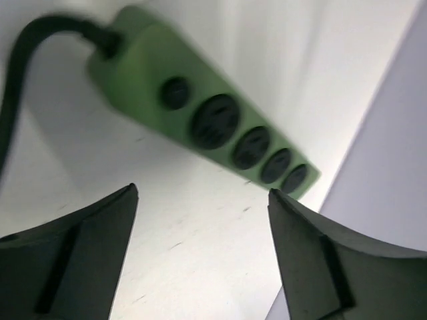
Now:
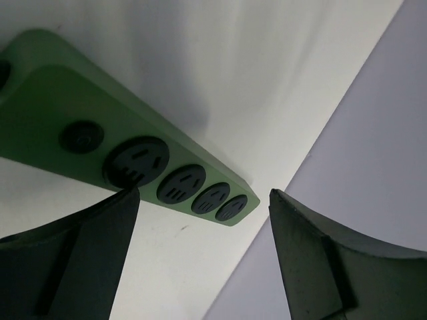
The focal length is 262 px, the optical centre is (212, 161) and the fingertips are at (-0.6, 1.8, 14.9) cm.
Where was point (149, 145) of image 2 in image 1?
[226, 103]
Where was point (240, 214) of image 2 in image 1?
[303, 186]
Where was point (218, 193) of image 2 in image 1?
[283, 160]
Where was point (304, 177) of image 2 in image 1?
[359, 148]
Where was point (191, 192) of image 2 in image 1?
[260, 157]
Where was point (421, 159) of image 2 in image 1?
out of view
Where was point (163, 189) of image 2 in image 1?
[239, 150]
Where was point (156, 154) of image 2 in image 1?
[231, 112]
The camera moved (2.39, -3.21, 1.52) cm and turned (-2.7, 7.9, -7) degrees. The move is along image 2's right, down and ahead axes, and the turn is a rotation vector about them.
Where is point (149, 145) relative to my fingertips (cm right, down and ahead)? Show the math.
Match in image 1: (226, 103)
Lens distortion: small
Corrected for the turn = (226, 103) rotated by (2.7, -7.9, 7) degrees = (198, 90)
Disparity in y = 90 - 145 = -55 px
Pixels from centre = 90 - 161 = -71 px
Depth = (focal length * move down - pixels from centre * move ahead) / disparity = (262 * (-3.21) - (-71) * 1.52) / (-55) = (-841.02 - (-107.92)) / (-55) = -733.1 / (-55) = 13.3 cm
Right of the camera = (x - centre x) * depth / focal length = (149 - 212) * 13.3 / 262 = -3.2 cm
Down from the camera = (y - centre y) * depth / focal length = (145 - 161) * 13.3 / 262 = -0.8 cm
Offset = (right, down, depth) - fingertips = (-3.2, -0.8, 13.3) - (-0.6, 1.8, 14.9) = (-2.6, -2.6, -1.6) cm
Would the fingertips close on that exact spot? no
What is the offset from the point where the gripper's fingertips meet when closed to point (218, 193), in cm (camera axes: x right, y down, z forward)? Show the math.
Match in image 1: (283, 160)
Lens distortion: small
Corrected for the turn = (283, 160) rotated by (2.7, -7.9, 7) degrees = (246, 154)
Disparity in y = 154 - 193 = -39 px
Pixels from centre = 154 - 161 = -7 px
Depth = (focal length * move down - pixels from centre * move ahead) / disparity = (262 * (-3.21) - (-7) * 1.52) / (-39) = (-841.02 - (-10.64)) / (-39) = -830.38 / (-39) = 21.3 cm
Right of the camera = (x - centre x) * depth / focal length = (218 - 212) * 21.3 / 262 = 0.5 cm
Down from the camera = (y - centre y) * depth / focal length = (193 - 161) * 21.3 / 262 = 2.6 cm
Offset = (right, down, depth) - fingertips = (0.5, 2.6, 21.3) - (-0.6, 1.8, 14.9) = (1.1, 0.8, 6.4) cm
Would the fingertips close on that exact spot? no
